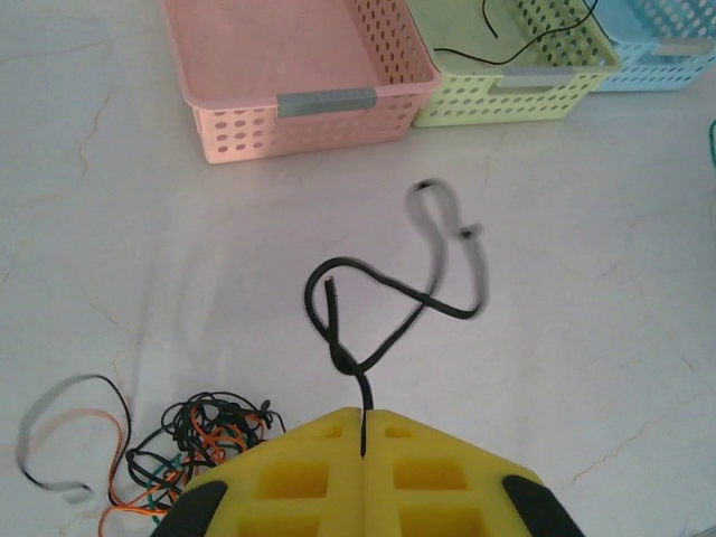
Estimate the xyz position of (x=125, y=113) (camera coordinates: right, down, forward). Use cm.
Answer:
(-20.9, -13.8, 39.1)

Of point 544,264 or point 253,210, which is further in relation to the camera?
point 544,264

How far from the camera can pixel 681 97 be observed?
566 mm

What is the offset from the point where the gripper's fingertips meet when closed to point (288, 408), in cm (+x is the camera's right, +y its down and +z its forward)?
(-5.3, 6.7, 22.5)

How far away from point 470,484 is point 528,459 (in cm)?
32.2

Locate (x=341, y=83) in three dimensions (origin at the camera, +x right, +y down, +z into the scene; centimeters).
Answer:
(-1.7, -19.0, 45.1)

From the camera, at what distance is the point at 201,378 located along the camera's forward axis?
315 millimetres

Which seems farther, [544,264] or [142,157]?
[544,264]

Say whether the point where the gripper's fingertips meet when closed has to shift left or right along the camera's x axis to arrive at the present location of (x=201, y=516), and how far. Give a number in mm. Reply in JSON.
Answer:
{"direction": "left", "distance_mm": 22}

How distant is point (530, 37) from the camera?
53.2cm

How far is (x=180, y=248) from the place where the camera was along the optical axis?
1.152 ft

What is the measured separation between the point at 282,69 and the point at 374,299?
0.836 ft

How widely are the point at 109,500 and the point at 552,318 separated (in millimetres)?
367

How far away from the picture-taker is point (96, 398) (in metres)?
0.297

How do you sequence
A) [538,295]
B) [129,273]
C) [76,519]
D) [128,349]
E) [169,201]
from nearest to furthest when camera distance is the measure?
[76,519]
[128,349]
[129,273]
[169,201]
[538,295]

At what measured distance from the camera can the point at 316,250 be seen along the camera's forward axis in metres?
0.374

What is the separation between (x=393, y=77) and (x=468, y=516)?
0.444 meters

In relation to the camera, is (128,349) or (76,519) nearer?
(76,519)

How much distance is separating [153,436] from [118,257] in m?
0.138

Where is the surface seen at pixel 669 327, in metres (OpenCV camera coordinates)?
(0.297, 0.057, 0.416)

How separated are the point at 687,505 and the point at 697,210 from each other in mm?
312

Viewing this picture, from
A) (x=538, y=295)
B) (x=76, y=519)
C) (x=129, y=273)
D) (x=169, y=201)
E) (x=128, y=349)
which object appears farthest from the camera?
(x=538, y=295)

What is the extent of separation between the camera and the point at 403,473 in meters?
0.071

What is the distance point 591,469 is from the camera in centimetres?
34.6

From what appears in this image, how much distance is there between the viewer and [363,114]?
373 millimetres

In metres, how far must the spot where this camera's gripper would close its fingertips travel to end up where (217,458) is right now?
0.225

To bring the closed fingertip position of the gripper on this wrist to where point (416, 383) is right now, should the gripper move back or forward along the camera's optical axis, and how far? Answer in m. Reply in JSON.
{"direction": "forward", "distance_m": 0.252}
